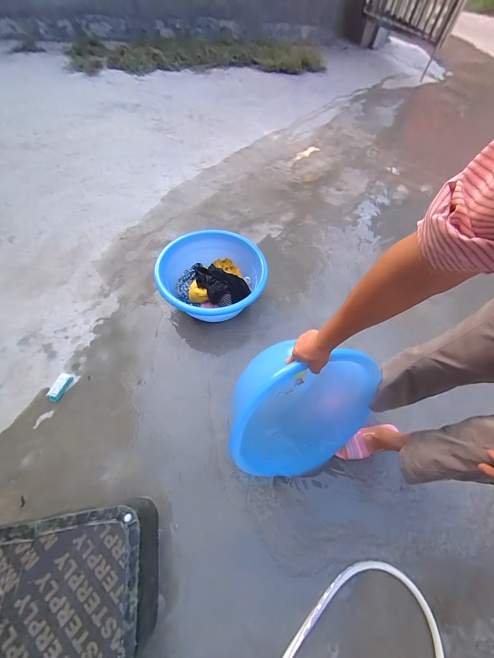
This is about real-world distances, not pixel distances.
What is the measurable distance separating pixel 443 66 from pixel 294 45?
1076 millimetres

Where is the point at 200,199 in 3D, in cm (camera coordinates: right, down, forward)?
(-27.6, -76.8, 146.8)

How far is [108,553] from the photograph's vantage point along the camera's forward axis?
572 millimetres

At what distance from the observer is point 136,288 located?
3.831 ft

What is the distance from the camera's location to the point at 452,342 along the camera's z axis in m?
0.497

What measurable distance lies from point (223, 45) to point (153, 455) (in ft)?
9.214

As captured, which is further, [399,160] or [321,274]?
[399,160]

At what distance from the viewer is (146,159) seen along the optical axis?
62.82 inches

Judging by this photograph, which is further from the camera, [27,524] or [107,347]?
[107,347]

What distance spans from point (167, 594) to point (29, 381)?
2.707ft

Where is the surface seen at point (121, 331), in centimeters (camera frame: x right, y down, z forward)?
(-53.7, 1.0, 105.8)

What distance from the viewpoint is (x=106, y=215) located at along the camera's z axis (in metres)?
1.383

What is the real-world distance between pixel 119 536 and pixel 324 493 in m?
0.588

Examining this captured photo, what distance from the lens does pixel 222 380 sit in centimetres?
95.0

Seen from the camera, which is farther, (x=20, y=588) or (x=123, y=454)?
(x=123, y=454)

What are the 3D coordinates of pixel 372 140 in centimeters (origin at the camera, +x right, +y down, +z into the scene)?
(84.0, -126.2, 165.5)

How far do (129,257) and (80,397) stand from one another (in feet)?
2.298

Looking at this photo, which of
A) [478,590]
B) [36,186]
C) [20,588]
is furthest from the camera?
[36,186]

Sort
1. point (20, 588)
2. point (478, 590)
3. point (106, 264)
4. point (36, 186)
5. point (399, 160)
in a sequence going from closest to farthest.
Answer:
point (20, 588), point (478, 590), point (106, 264), point (36, 186), point (399, 160)

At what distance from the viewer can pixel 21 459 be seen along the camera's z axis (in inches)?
31.32

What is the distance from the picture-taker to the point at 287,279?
125.2cm

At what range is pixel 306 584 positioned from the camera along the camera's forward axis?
68.5 cm

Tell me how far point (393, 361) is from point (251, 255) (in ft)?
2.418
